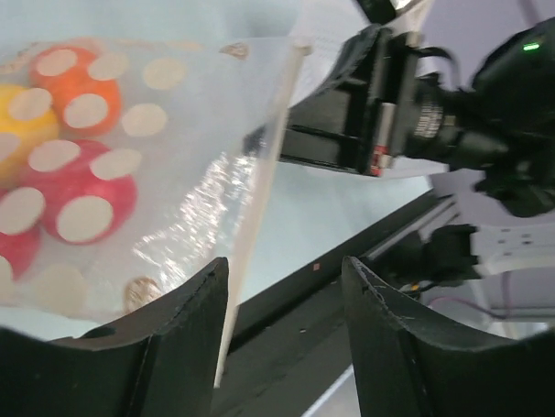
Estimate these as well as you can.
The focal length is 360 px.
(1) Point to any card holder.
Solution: Not in frame.
